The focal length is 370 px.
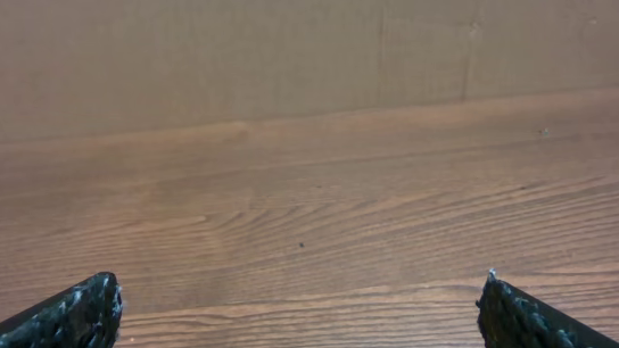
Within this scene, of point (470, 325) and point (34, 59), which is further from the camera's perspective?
point (34, 59)

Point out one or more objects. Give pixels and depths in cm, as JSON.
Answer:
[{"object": "tan panel", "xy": [281, 38], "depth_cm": 56.1}]

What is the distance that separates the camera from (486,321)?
95 millimetres

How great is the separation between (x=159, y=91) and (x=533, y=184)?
540mm

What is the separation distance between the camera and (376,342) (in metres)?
0.265

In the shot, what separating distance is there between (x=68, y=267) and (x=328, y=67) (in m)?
0.438

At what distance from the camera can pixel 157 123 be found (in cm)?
61.4

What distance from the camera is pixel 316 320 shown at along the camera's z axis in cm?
28.3

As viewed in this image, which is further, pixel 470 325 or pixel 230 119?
pixel 230 119

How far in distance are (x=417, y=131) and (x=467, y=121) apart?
0.085m

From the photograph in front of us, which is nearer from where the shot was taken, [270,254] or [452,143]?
[270,254]

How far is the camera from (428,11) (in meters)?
0.557

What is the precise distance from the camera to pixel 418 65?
597mm

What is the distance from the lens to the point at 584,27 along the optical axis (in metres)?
0.584

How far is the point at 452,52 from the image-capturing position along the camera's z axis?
1.936 ft

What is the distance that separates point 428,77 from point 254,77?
286 millimetres

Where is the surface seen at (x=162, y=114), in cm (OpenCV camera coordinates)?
(-24.4, -9.9, 60.7)

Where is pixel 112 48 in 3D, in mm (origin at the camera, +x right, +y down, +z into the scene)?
(-300, -191, 550)
